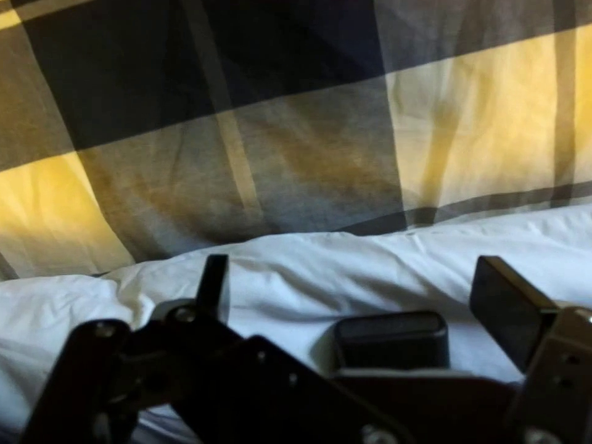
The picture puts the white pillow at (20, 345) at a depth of 20.7 cm.
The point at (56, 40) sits 20.0 cm from the camera.
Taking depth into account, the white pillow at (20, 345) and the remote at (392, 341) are 17.6 cm apart.
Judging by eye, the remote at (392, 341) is 21.1 cm from the camera.
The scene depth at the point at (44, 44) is 20.1 cm.
